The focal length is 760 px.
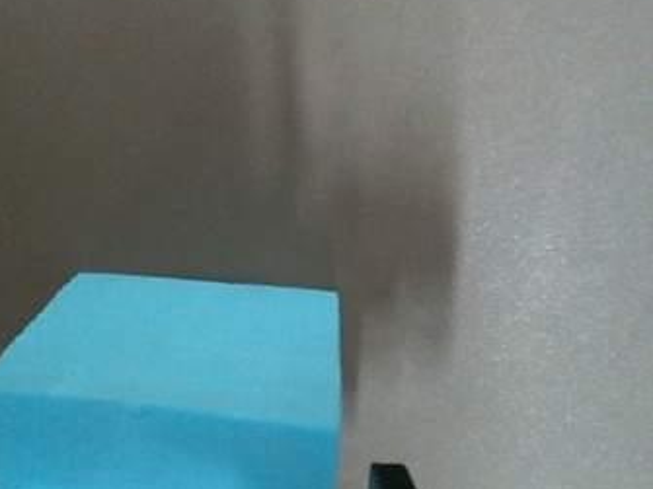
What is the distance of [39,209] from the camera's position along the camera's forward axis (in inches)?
6.58

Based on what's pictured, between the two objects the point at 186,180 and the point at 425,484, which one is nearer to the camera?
the point at 186,180

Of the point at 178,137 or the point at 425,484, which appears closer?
the point at 178,137

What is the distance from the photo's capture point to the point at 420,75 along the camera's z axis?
0.515ft

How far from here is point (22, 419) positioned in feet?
0.390

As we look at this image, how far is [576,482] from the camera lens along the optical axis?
185 mm

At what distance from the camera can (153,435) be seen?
11.9cm

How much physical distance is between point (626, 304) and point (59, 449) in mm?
121

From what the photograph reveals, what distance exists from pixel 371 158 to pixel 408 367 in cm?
4.9

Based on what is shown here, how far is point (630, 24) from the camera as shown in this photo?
15.3cm

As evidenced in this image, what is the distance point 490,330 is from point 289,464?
7.0cm

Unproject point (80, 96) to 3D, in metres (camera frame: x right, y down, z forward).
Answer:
(-0.054, -0.032, 0.159)

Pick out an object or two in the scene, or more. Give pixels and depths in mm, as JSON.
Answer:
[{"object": "light blue block", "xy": [168, 476], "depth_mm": 121}]

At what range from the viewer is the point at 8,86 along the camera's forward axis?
15.9 centimetres

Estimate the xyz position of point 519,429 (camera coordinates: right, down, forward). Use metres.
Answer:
(0.044, 0.043, 0.181)

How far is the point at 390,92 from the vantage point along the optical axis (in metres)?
0.158

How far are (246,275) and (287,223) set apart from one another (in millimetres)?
16
